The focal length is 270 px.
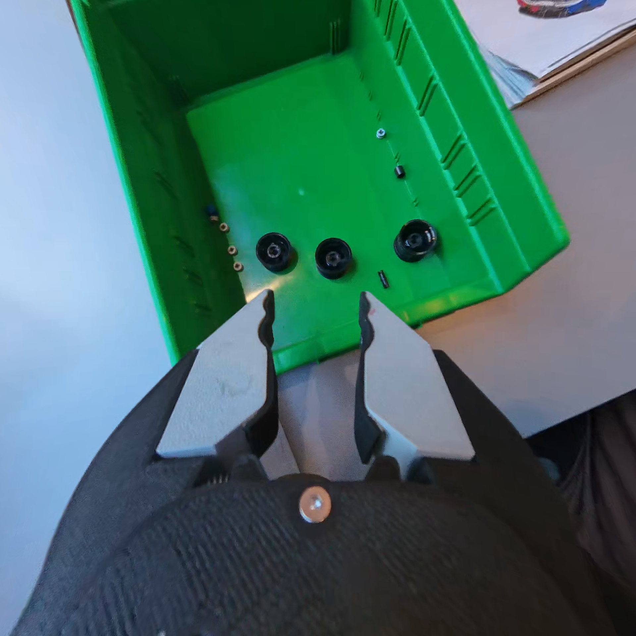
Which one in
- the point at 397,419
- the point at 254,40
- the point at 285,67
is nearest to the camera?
the point at 397,419

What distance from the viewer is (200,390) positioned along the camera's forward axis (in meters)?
0.077

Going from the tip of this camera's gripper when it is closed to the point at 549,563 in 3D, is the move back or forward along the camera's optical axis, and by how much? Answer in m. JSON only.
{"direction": "back", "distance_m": 0.106}

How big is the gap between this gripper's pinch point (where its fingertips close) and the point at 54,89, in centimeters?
36.0

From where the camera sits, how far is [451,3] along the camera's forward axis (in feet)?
0.506

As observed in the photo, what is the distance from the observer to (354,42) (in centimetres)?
25.3

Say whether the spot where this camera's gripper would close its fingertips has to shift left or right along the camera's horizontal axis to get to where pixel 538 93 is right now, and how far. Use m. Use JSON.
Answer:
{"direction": "right", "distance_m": 0.210}

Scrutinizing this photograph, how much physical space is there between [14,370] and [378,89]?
415mm

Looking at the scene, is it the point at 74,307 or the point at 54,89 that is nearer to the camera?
the point at 74,307

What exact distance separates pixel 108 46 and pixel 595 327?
16.72 inches

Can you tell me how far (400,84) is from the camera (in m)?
0.208

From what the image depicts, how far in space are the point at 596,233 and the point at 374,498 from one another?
32.3 centimetres

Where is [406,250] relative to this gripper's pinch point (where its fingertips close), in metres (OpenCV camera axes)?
(0.073, -0.041, 0.069)

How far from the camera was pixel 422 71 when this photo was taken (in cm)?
18.7

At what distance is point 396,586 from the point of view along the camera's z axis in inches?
1.60

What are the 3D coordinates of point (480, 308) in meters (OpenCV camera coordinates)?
(0.143, -0.008, 0.235)

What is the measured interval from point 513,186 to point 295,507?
18.8 cm

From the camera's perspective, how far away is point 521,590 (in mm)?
40

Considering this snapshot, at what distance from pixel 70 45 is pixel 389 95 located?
1.083 ft

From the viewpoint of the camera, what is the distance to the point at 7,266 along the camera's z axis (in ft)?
0.828

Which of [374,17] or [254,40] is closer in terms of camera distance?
[374,17]

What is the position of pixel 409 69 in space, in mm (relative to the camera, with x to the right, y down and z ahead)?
(68, -185, 198)

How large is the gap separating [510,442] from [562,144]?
1.060 feet

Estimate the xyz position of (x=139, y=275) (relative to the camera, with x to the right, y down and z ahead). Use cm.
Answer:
(-16.6, -4.0, 24.8)

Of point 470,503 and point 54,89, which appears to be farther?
point 54,89

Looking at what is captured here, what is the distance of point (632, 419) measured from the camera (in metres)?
0.297

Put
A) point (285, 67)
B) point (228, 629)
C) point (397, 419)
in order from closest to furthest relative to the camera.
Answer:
point (228, 629) → point (397, 419) → point (285, 67)
